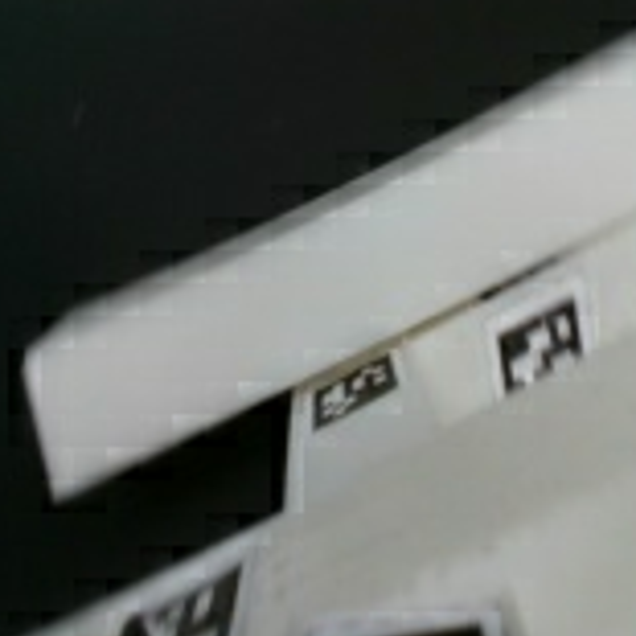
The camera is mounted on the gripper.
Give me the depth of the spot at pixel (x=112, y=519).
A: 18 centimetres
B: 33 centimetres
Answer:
A: 18 centimetres
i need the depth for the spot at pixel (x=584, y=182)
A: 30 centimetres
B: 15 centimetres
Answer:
B: 15 centimetres
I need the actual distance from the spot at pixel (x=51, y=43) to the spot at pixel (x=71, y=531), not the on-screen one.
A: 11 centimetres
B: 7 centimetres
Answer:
B: 7 centimetres
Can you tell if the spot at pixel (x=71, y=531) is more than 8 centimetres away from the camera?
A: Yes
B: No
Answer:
A: Yes
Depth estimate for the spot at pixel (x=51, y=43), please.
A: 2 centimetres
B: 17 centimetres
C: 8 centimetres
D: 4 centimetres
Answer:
B: 17 centimetres
